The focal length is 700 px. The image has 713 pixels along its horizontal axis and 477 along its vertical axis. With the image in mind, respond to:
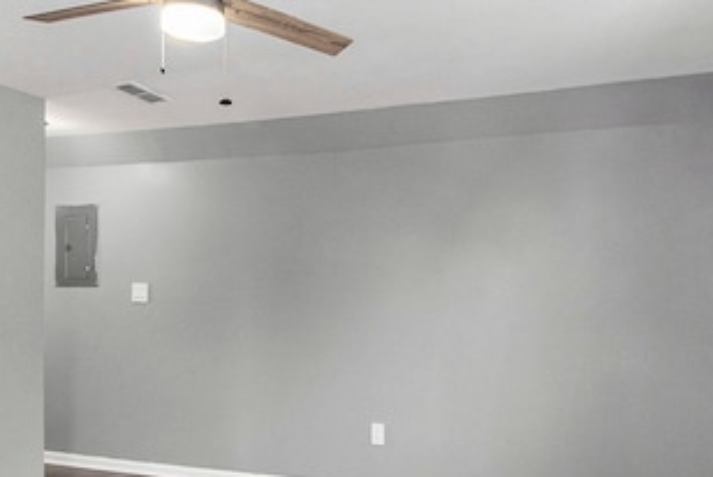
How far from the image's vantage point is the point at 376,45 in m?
3.21

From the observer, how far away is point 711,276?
3686mm

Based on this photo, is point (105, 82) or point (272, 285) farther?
point (272, 285)

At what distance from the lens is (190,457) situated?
4.62 m

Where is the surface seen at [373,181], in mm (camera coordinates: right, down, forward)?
(116, -330, 4392)

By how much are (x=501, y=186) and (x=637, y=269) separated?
2.96ft

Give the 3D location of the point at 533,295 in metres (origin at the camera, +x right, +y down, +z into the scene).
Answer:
(1.03, 0.34, 3.98)

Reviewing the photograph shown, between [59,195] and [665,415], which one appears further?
[59,195]

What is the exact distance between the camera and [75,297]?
509 centimetres

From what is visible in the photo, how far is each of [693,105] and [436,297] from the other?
1714mm

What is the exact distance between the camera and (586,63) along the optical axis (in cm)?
341

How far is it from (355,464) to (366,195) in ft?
5.51

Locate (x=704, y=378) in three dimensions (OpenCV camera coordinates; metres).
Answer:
(1.88, 0.76, 3.63)

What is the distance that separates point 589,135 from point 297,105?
1.67 metres

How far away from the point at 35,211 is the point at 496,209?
2.57 metres

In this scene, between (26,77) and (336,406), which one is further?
(336,406)

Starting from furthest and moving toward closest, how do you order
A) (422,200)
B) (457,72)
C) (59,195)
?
(59,195), (422,200), (457,72)

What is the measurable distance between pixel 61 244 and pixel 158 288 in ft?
2.97

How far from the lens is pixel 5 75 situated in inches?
141

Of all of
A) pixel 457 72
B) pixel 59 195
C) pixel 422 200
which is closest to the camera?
pixel 457 72

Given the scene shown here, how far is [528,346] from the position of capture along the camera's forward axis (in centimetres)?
395

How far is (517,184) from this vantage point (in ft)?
13.4

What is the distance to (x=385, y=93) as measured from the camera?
3.92 metres
